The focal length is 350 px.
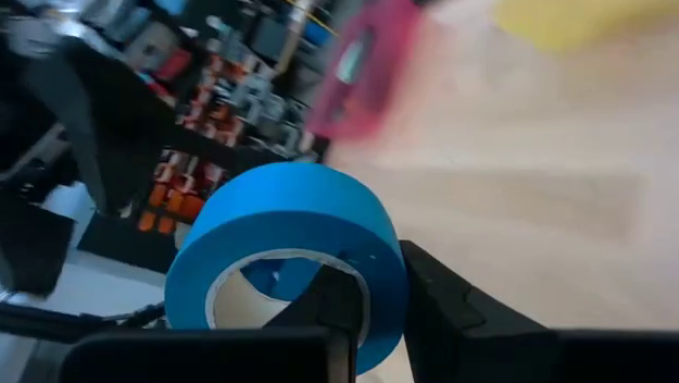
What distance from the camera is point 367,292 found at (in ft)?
0.277

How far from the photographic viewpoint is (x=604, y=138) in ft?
0.848

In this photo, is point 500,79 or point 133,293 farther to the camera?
point 133,293

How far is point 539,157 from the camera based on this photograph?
300 millimetres

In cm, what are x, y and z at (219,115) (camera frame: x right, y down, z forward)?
(-75.1, -47.4, 222.8)

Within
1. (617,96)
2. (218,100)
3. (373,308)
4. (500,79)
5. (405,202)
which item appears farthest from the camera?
(218,100)

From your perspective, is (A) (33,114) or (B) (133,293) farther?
(B) (133,293)

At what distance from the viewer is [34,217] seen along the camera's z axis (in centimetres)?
17.5

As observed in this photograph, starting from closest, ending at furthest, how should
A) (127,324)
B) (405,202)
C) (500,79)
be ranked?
(500,79), (405,202), (127,324)

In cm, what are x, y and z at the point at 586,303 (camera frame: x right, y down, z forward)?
(16.2, 7.3, 22.8)

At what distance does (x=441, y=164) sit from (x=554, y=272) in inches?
7.18

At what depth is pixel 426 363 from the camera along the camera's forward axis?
7.5cm

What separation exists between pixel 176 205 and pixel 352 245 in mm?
2672

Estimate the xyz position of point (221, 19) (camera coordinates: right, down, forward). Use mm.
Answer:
(-1038, -1509, 3105)

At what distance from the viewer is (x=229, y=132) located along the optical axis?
225.9 centimetres

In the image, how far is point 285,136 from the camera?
2392mm

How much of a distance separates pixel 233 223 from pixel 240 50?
236.7 centimetres

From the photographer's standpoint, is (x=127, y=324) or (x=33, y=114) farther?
(x=127, y=324)

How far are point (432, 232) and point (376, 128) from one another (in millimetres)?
254

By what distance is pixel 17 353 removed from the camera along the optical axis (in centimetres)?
371.4

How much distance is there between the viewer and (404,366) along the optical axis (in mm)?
342

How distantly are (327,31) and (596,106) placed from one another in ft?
13.918

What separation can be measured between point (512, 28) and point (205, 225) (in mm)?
336
